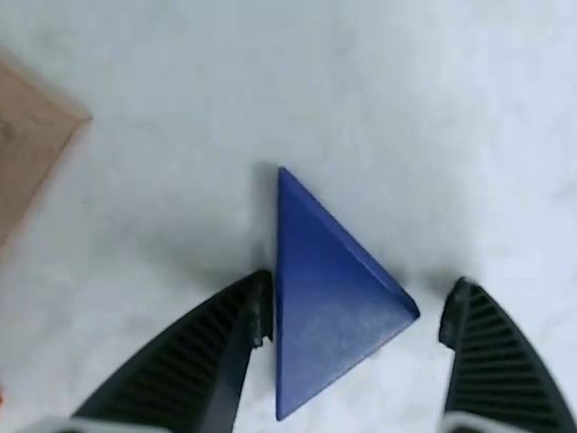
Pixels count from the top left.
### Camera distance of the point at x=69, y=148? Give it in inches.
From the viewpoint of this photo, the point at x=69, y=148 is 4 inches away.

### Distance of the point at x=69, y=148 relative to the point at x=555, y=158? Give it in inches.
Going straight from the point at x=555, y=158 to the point at x=69, y=148 covers 4 inches.

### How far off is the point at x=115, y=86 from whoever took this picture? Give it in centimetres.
The camera sees the point at x=115, y=86 at a depth of 10 centimetres.

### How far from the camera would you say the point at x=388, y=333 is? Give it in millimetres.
In camera coordinates, the point at x=388, y=333 has a depth of 112 millimetres.

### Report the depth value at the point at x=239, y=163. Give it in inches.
The point at x=239, y=163 is at a depth of 4 inches.

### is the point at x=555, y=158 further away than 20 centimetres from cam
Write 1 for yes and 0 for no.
0

